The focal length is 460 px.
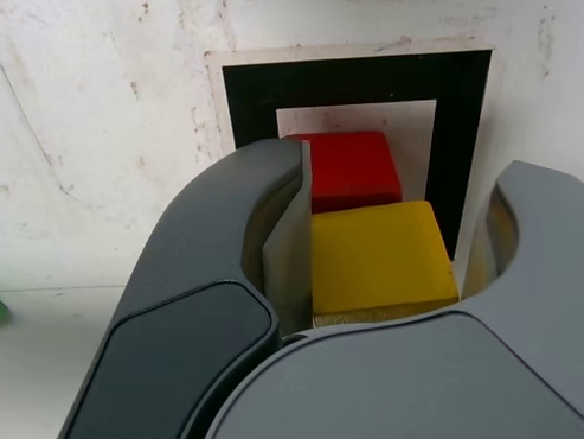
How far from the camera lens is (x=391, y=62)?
0.163m

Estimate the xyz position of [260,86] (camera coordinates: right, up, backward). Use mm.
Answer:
(-12, 49, -169)

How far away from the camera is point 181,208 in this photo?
93 mm

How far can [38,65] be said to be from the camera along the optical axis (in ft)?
0.542

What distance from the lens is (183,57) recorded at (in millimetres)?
163

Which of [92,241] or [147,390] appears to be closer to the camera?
[147,390]

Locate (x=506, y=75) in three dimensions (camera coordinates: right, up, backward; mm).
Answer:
(79, 53, -166)

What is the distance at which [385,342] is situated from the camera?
0.204ft

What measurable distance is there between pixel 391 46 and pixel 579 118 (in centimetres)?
8.2

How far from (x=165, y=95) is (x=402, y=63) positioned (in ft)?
0.289

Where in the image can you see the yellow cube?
(378, 254)

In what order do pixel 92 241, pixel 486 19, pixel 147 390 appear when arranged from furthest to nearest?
pixel 92 241
pixel 486 19
pixel 147 390

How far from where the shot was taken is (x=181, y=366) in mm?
65

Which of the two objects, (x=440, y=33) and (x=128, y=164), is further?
(x=128, y=164)

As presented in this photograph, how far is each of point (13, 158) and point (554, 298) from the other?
0.200 metres

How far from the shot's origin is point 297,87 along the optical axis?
17.0 centimetres

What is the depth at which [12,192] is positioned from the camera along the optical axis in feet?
0.659

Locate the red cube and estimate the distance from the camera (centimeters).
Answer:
[352,170], 15.9 centimeters

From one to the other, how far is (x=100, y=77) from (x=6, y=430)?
28.9 centimetres
